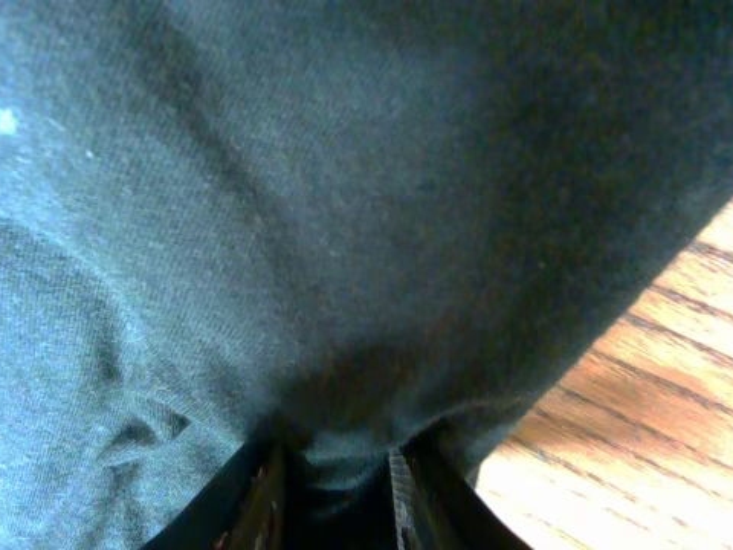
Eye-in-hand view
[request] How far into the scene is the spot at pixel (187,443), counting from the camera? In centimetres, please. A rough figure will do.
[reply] 10 cm.
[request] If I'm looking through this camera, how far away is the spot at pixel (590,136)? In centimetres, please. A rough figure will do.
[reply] 7 cm.
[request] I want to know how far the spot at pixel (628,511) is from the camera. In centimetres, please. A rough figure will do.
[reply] 9 cm.
